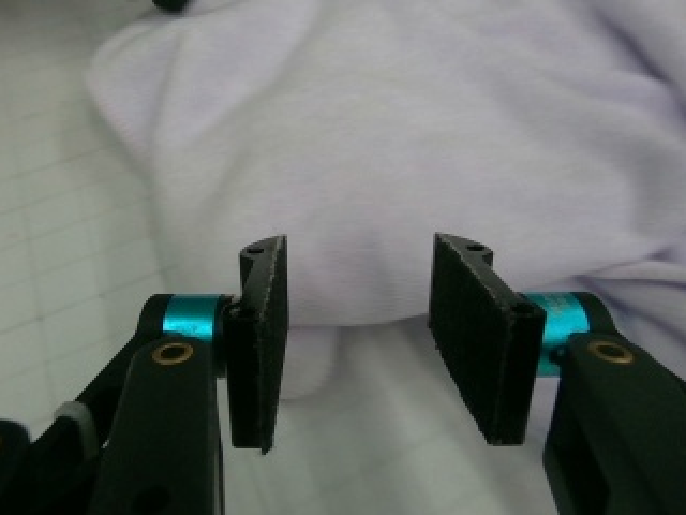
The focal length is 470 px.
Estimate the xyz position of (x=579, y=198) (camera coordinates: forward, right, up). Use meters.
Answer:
(0.203, 0.099, 0.025)

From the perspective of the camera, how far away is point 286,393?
15.5 centimetres

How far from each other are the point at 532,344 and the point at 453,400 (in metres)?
0.088

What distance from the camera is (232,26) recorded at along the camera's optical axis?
22.2 centimetres

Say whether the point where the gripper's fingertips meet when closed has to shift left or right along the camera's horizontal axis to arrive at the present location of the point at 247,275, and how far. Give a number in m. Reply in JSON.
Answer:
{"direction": "left", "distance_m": 0.021}

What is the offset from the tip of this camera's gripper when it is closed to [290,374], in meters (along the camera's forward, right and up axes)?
(0.045, -0.019, -0.033)

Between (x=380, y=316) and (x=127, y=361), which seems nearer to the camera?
(x=127, y=361)

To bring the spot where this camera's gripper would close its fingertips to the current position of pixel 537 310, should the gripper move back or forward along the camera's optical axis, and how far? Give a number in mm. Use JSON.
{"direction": "back", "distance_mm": 37}

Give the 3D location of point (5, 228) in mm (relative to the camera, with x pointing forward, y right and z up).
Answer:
(187, -143, 12)

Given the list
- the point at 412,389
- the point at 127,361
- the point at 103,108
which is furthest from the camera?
the point at 103,108

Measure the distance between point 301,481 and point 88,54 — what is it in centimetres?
25.0

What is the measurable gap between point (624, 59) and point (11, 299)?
0.315 m

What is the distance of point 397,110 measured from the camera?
0.207 meters

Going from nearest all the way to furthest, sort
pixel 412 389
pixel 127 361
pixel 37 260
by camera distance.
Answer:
pixel 127 361 < pixel 412 389 < pixel 37 260

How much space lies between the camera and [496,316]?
0.078 meters

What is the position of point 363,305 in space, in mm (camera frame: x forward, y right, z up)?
(168, 7, -17)

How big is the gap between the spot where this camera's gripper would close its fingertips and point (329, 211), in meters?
0.068

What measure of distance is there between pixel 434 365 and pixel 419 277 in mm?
31

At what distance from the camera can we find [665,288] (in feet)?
0.594

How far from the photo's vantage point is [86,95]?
0.766 ft

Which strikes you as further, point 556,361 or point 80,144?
point 80,144

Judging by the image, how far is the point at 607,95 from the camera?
24.0cm

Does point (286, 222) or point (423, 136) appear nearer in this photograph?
point (286, 222)

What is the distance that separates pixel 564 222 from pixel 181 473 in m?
0.186

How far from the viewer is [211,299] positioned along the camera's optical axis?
3.15 inches

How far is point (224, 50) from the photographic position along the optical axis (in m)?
0.217

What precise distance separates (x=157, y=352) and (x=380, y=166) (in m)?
0.138
